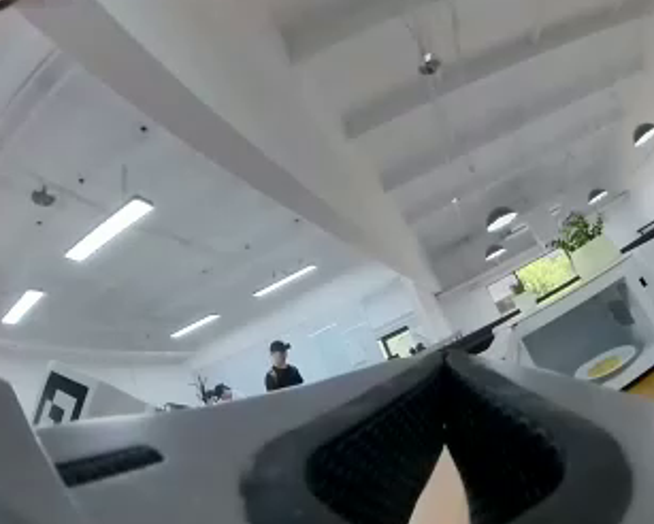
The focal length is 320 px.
Operator: More than 1 metre between the camera and the plate at pixel (608, 365)?
Options: Yes | No
Robot: No
Operator: For the log: distance between the plate at pixel (608, 365) and the point at (484, 194)?
Options: 5.03 metres | 3.38 metres | 2.27 metres
Robot: 5.03 metres
Operator: Could you estimate how far the microwave at pixel (623, 309) is from the camera?
Options: 0.40 metres | 0.27 metres | 0.58 metres | 0.85 metres
Robot: 0.58 metres
